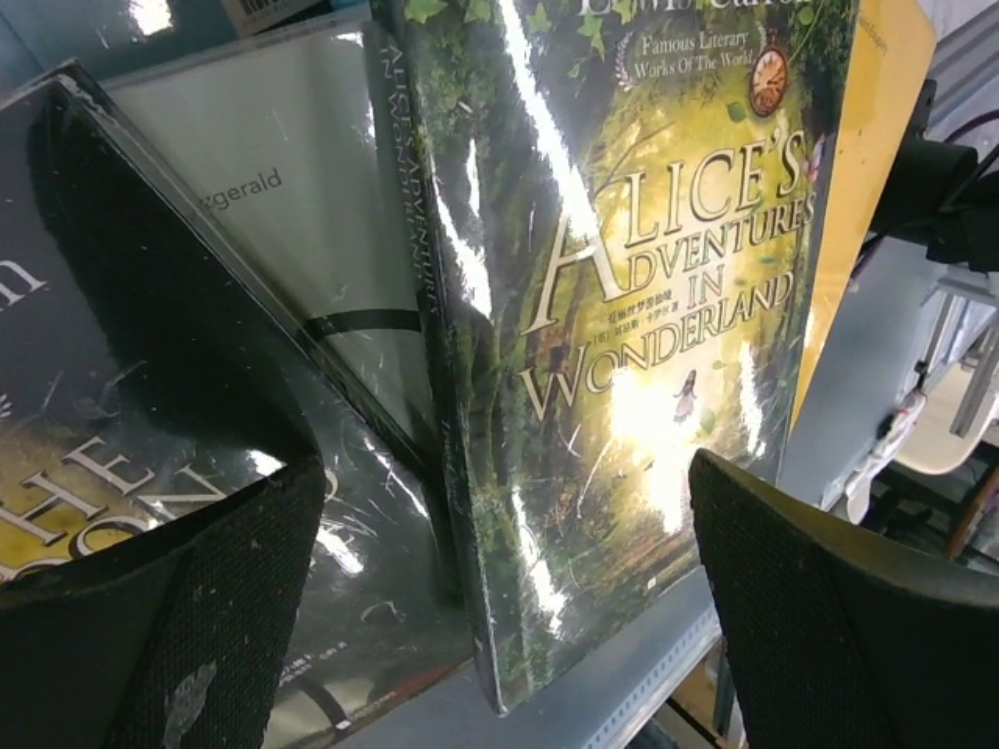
Please identify whether the black book at <125, 359> or the green-gold book at <625, 281> is farther from the gripper's fingertips. Answer in JSON.
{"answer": "black book"}
Which direction, right or left, would a robot push the pale grey cover at <266, 203> to get it to the green-gold book at <625, 281>? Answer in JSON.
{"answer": "right"}
For moving the pale grey cover at <266, 203> to the black book at <125, 359>, state the direction in the image: up or down. Answer in JSON.
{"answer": "down"}
